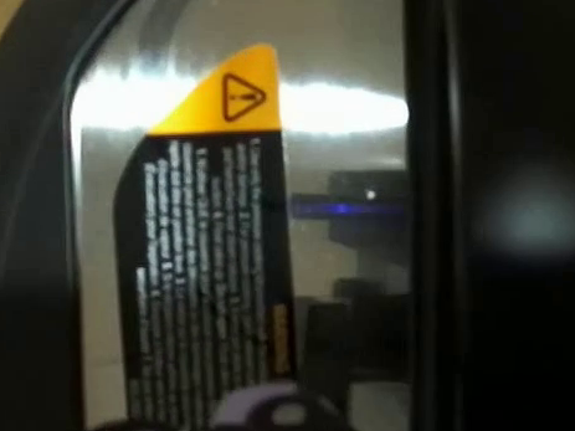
distance from camera to the spot at pixel (509, 46): 13.8 centimetres
the spot at pixel (513, 160) z distance from camera: 13.6 centimetres
larger camera distance the spot at pixel (230, 88) or the spot at pixel (571, 273): the spot at pixel (230, 88)
